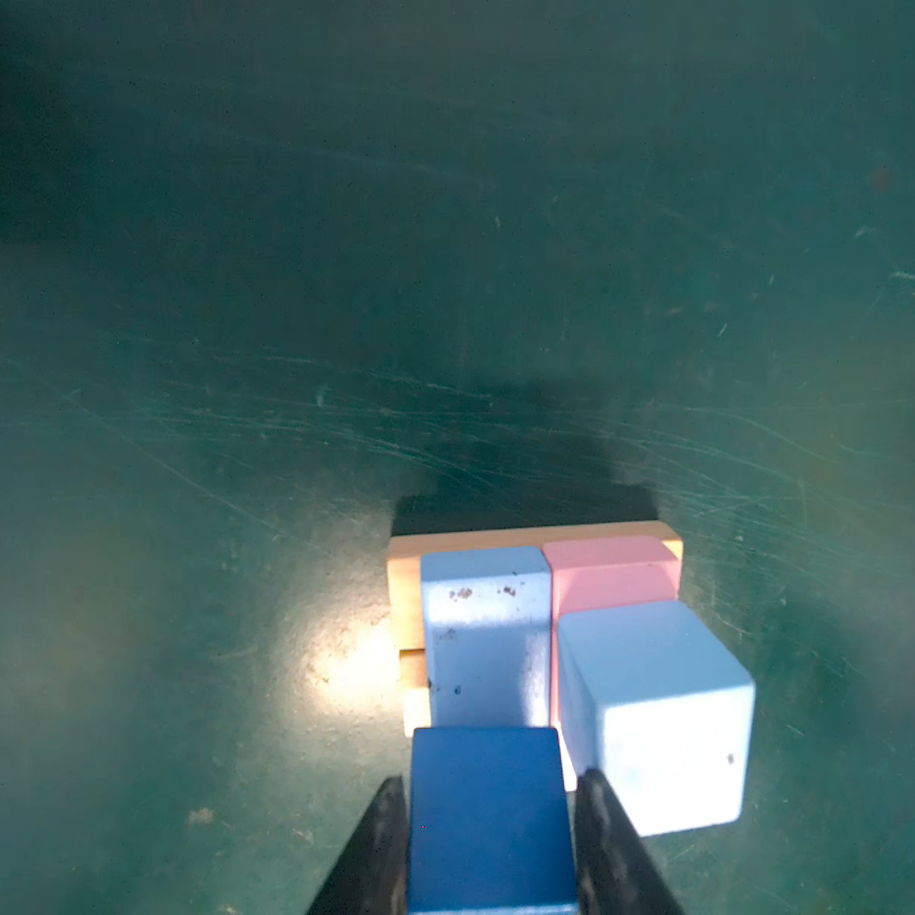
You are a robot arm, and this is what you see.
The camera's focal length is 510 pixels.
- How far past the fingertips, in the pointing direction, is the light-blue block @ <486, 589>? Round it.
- 0.03 m
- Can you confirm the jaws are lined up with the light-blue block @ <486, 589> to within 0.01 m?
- nope
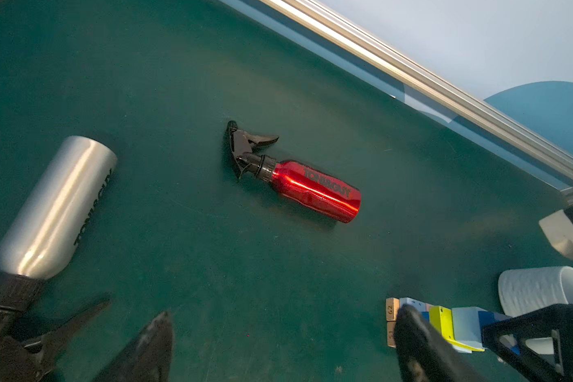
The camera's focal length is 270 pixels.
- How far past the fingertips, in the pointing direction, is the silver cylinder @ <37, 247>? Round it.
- 0.10 m
